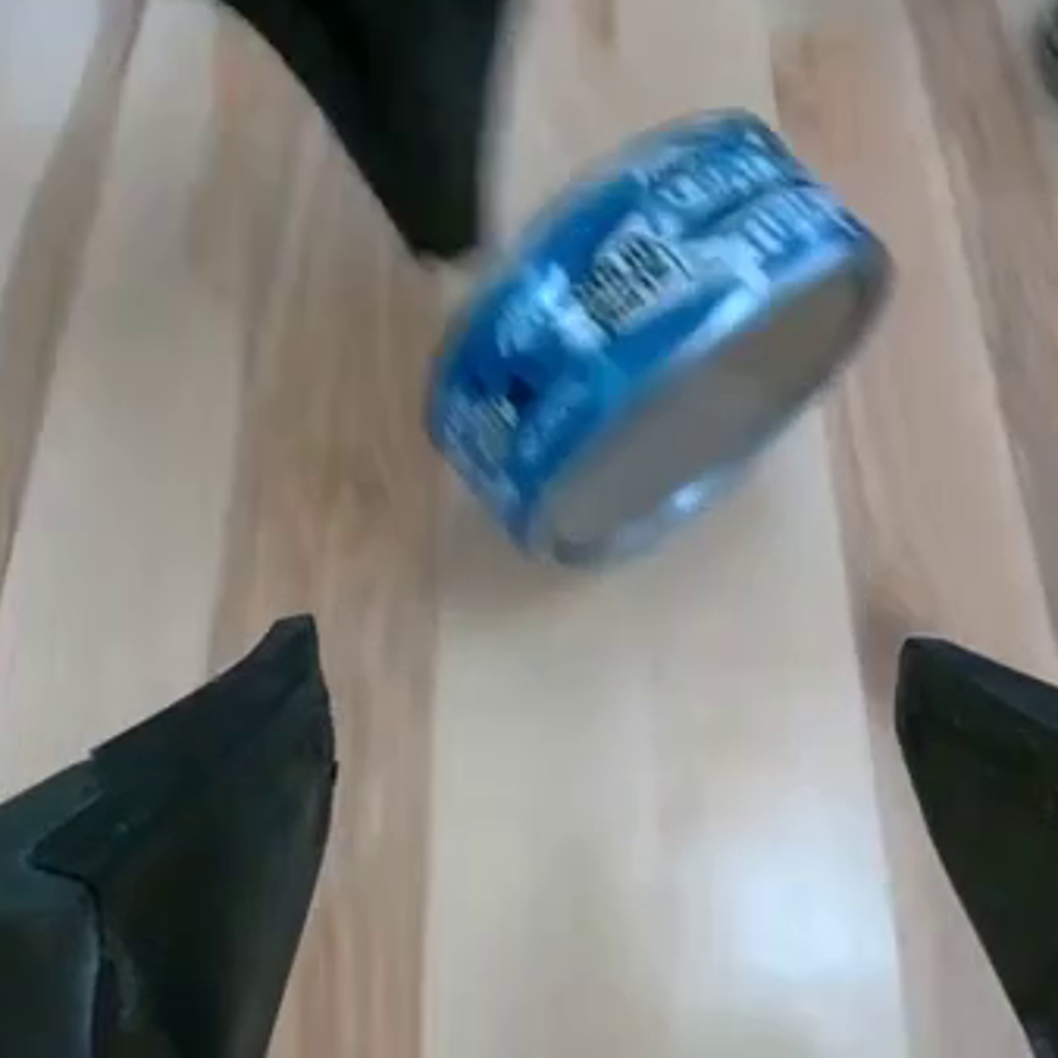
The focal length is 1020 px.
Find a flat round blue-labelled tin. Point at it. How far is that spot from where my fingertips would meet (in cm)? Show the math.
Where the fingertips would meet: at (633, 671), depth ≈ 10.9 cm
Flat round blue-labelled tin: at (652, 330), depth ≈ 15.1 cm
Ahead = object depth - fingertip depth = 15.1 - 10.9 = 4.2 cm
Right of the fingertips ≈ 0.7 cm
Down from the fingertips ≈ -4.3 cm
Distance = sqrt(ahead^2 + right^2 + down^2) = sqrt(4.2^2 + 0.7^2 + (-4.3)^2) = 6.1 cm
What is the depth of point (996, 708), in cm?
8.7
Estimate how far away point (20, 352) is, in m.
0.236
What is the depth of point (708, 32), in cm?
29.5
